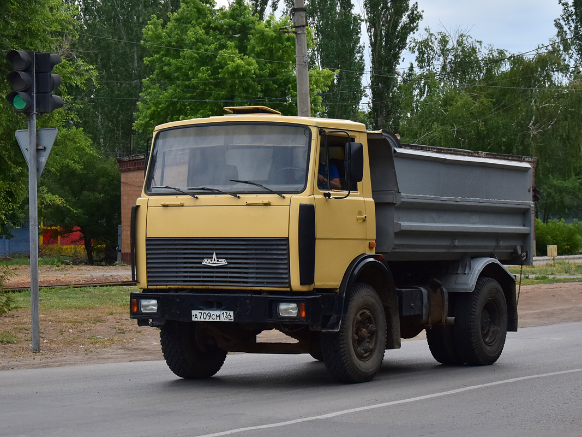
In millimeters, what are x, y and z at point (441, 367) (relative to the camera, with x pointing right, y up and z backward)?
(1978, -1967, -11571)

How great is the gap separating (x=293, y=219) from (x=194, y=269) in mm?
1224

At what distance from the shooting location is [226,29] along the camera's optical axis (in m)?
45.5

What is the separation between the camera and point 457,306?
11593mm

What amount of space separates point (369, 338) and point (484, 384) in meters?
1.38

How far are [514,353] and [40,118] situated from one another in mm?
15309

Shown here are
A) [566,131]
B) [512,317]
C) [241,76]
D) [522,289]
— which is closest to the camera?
[512,317]

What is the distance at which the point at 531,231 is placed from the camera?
1290 cm

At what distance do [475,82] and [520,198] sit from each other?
42.5m

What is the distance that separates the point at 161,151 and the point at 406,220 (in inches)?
115

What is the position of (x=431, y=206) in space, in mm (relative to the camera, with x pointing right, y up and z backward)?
(1703, 142, -10659)

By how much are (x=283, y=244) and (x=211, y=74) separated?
3549 cm

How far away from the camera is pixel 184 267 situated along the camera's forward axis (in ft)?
30.3

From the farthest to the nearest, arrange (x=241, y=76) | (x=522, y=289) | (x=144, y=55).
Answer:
(x=144, y=55), (x=241, y=76), (x=522, y=289)

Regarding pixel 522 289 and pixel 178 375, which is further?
pixel 522 289

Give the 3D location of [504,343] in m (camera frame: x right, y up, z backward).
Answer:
(3.19, -1.86, -13.09)

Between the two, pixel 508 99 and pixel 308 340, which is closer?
pixel 308 340

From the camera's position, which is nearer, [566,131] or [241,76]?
[241,76]

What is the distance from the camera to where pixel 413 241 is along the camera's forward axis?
10.4 m

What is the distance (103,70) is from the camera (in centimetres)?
6085

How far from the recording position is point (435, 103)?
52560 millimetres

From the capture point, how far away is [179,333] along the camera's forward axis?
10002 millimetres

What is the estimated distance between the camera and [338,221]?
9254 mm
